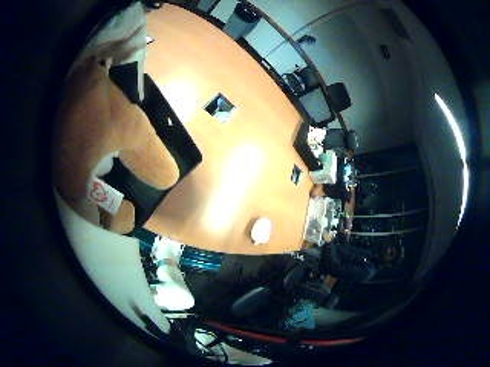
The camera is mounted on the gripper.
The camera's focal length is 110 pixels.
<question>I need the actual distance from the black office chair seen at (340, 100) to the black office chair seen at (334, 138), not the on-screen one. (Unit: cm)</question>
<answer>123.1 centimetres</answer>
